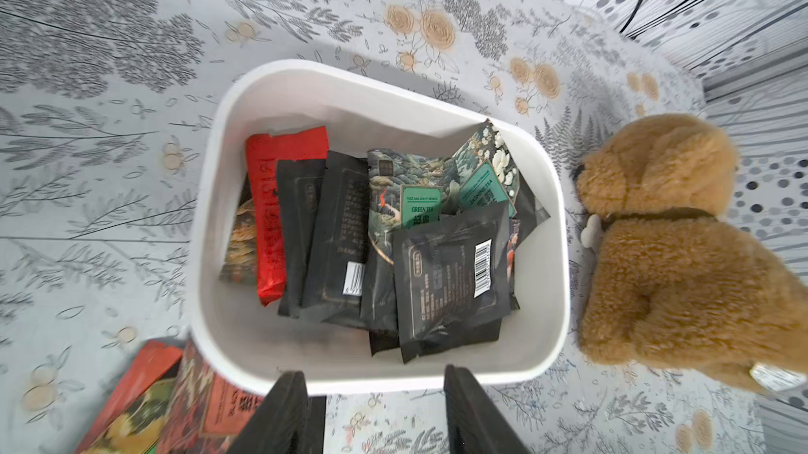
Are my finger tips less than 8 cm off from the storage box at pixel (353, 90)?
Nope
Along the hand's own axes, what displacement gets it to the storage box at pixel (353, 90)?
Left: 1.1 cm / up: 5.2 cm / forward: 14.9 cm
